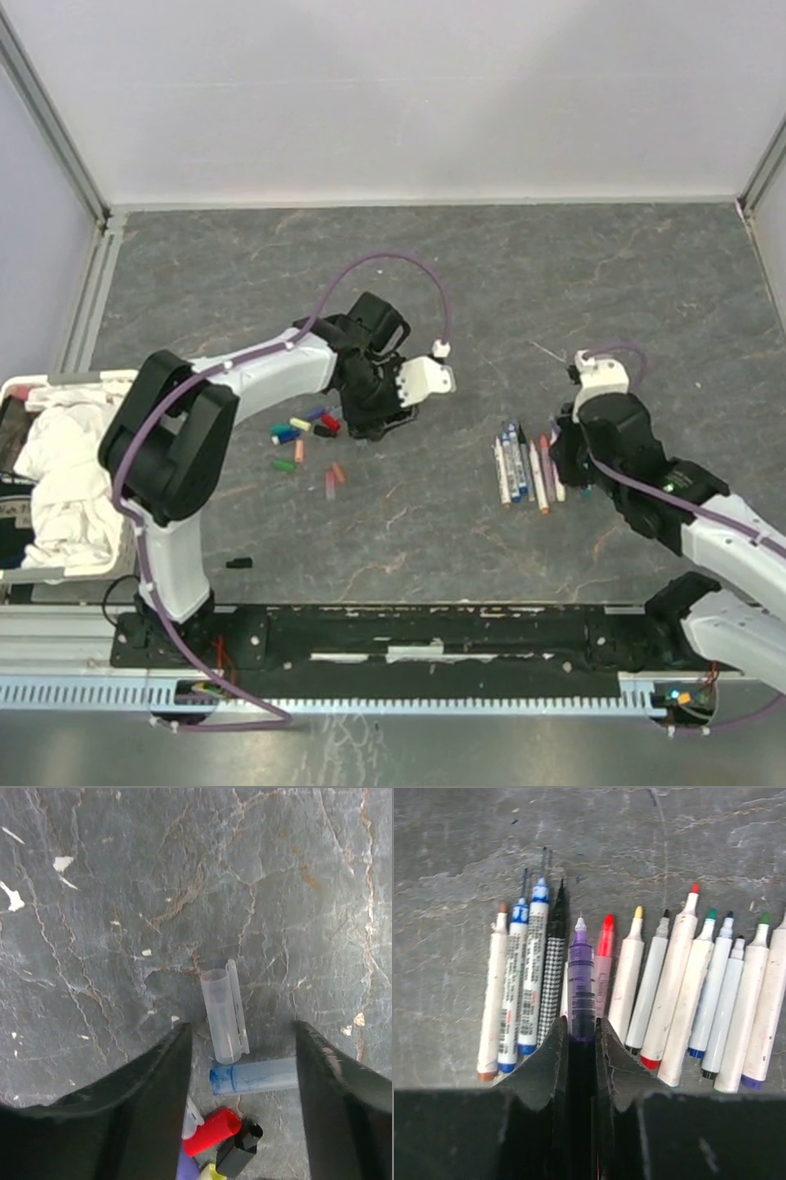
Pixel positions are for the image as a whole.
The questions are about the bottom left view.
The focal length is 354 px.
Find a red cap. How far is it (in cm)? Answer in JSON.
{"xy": [211, 1131], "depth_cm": 17.3}
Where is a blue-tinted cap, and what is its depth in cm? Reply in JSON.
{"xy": [256, 1075], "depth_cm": 15.7}
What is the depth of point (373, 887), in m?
0.12
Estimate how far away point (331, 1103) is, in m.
0.08
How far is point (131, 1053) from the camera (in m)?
0.16
